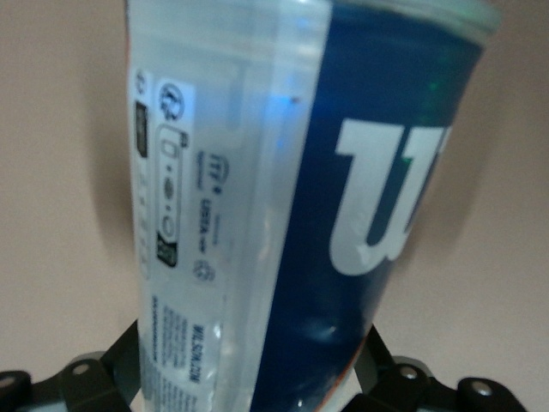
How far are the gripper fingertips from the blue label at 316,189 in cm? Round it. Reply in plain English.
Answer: Distance from the claw tips to the blue label at 316,189 is estimated at 12 cm.
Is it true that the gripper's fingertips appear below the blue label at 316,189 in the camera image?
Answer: Yes.
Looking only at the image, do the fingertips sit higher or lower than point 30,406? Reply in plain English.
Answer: In the image, the fingertips appear higher than point 30,406.
